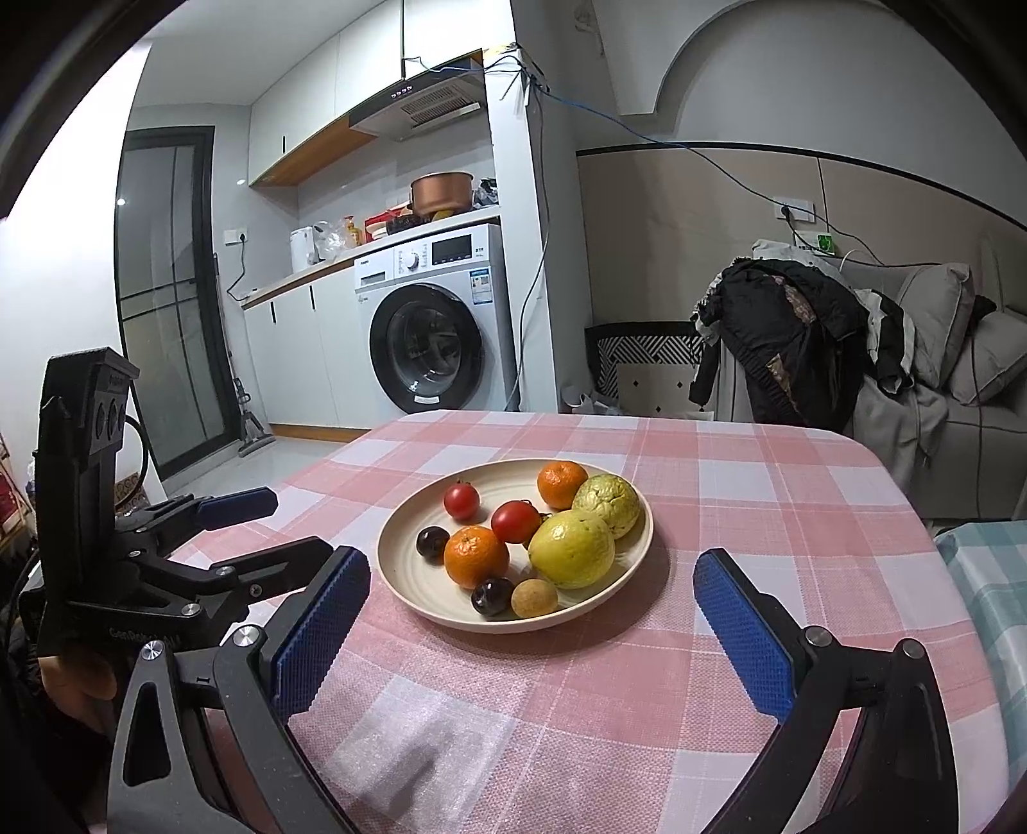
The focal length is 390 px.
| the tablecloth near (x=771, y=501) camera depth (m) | 0.292 |
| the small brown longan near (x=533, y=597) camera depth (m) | 0.203 |
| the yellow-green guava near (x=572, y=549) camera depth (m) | 0.212 |
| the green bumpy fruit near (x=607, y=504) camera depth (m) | 0.252 |
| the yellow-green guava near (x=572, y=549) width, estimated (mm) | 49 |
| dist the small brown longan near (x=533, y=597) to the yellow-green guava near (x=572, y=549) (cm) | 3.4 |
